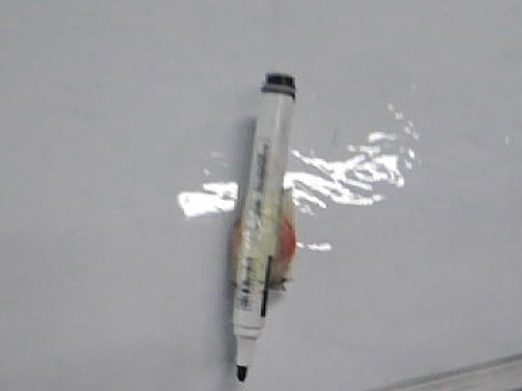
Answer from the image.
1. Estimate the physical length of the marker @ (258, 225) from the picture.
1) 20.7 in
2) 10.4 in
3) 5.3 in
3)
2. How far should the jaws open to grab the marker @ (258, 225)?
0.6 in
